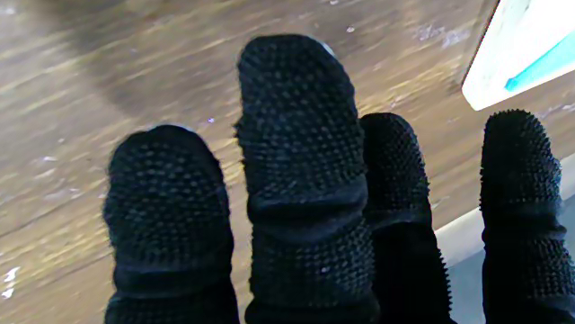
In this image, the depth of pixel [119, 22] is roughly 0.106m.
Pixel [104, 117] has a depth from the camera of 0.128m.
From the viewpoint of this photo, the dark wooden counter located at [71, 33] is 0.104m away.
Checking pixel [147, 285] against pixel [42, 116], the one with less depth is pixel [147, 285].
